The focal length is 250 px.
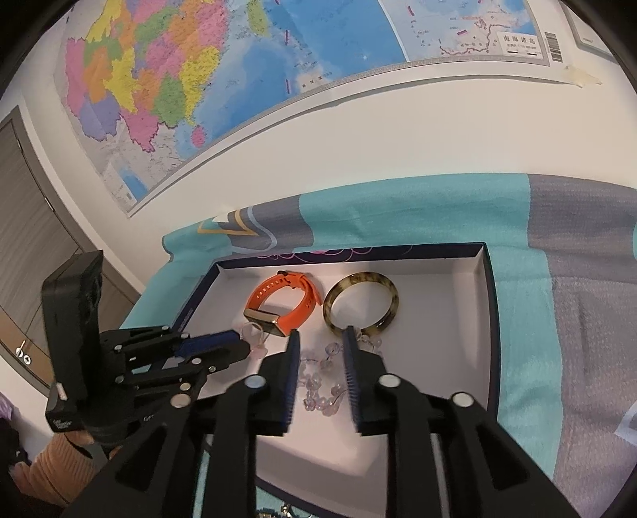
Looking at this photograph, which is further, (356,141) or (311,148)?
(311,148)

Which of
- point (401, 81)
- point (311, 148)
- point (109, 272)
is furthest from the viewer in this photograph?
point (109, 272)

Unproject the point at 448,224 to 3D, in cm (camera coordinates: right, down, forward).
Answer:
(12.7, -5.0, 21.3)

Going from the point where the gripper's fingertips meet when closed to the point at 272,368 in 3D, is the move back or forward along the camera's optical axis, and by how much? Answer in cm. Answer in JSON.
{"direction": "back", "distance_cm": 3.9}

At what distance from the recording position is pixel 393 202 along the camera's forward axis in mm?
228

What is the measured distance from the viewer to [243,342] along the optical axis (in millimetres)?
184

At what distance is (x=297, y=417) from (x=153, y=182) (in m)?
0.50

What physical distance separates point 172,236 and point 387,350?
1.696 ft

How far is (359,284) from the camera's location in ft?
0.68

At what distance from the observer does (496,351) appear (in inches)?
3.96

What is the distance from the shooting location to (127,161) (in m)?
0.36

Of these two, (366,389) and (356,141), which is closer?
(366,389)

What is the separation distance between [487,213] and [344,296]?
15.8cm

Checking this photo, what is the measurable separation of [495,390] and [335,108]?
25.2 cm

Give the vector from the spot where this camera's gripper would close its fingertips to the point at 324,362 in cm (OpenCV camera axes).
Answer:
(0.2, 2.5, 3.9)

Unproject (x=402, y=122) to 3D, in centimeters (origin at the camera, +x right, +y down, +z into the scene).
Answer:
(7.5, -14.0, 18.1)

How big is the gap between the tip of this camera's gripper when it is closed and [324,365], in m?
0.05

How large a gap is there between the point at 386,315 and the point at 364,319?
0.066ft

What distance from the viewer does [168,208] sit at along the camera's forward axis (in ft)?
1.44

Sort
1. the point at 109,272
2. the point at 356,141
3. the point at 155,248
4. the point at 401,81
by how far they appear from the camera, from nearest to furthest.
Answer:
1. the point at 401,81
2. the point at 356,141
3. the point at 155,248
4. the point at 109,272

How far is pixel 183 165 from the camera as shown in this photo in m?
0.32

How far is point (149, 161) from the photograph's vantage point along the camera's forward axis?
0.34 meters

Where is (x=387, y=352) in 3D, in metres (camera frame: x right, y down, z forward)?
(0.047, 0.052, 0.158)

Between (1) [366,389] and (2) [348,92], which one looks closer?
(1) [366,389]

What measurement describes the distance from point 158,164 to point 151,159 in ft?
0.08

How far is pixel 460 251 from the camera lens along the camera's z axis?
159 mm

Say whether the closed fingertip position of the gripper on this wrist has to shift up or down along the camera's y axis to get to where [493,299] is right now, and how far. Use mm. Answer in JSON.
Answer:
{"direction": "up", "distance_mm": 23}
